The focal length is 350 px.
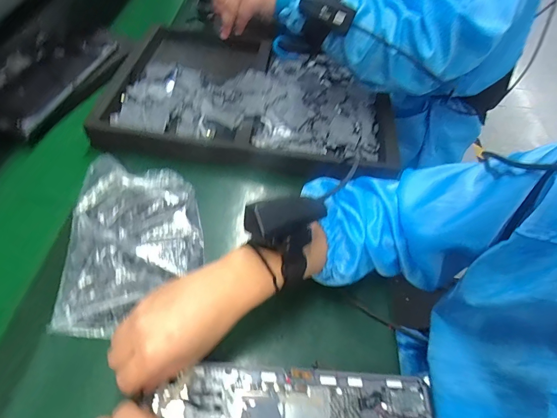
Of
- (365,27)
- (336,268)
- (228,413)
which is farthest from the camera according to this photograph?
(365,27)

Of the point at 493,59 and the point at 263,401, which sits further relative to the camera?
the point at 493,59

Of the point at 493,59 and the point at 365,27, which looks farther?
the point at 493,59

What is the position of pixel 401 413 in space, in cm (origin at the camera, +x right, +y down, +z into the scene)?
(10.9, 18.2, 31.6)

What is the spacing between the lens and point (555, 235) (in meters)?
0.245

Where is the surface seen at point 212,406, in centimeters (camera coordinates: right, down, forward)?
(-5.8, 17.3, 30.6)

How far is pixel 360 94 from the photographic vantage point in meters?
0.575

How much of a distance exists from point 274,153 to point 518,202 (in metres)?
0.286

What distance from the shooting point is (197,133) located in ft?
1.640

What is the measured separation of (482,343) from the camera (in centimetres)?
30.8

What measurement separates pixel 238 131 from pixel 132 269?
23.8 cm

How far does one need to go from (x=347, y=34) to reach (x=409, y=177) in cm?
21.1

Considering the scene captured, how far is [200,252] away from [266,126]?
0.707 feet

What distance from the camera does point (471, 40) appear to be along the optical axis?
0.462 m

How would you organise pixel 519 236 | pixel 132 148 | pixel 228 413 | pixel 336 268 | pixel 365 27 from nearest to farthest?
pixel 519 236
pixel 228 413
pixel 336 268
pixel 365 27
pixel 132 148

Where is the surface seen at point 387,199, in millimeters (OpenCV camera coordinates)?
(112, -10, 363)

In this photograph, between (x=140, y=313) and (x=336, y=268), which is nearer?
(x=140, y=313)

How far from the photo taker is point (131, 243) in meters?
0.396

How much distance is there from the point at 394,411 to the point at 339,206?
0.191 m

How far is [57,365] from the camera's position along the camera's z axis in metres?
0.332

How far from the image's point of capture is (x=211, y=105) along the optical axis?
52.2 centimetres

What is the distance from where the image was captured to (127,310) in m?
0.360

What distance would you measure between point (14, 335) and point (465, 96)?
775 mm
